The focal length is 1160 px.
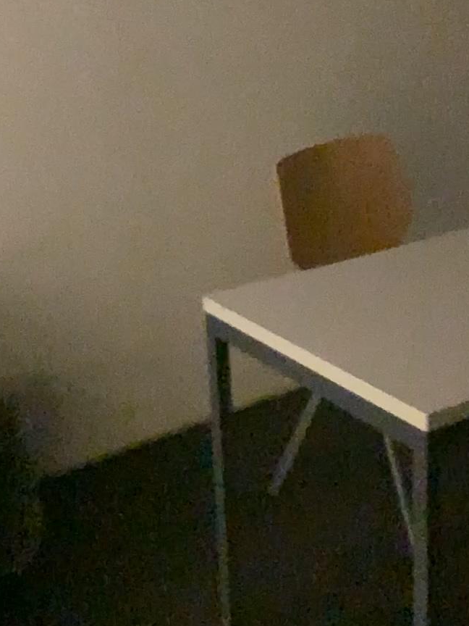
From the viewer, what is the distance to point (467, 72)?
3465 millimetres

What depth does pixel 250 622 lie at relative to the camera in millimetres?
2370

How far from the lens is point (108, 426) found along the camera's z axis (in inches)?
121

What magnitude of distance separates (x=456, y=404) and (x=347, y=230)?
1217mm

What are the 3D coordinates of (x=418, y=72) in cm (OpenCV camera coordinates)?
(54, -70, 335)

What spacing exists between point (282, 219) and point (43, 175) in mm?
576

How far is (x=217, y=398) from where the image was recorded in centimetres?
233

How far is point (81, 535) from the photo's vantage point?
8.85ft

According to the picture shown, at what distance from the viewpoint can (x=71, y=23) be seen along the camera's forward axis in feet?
8.74

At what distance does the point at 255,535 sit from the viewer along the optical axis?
2677 mm

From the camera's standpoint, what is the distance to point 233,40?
2.95m

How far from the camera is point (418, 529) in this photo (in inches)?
76.8

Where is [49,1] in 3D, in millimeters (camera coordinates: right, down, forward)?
(-422, -705, 2618)

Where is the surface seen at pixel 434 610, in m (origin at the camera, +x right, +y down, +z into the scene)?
(0.40, 0.60, 2.37)
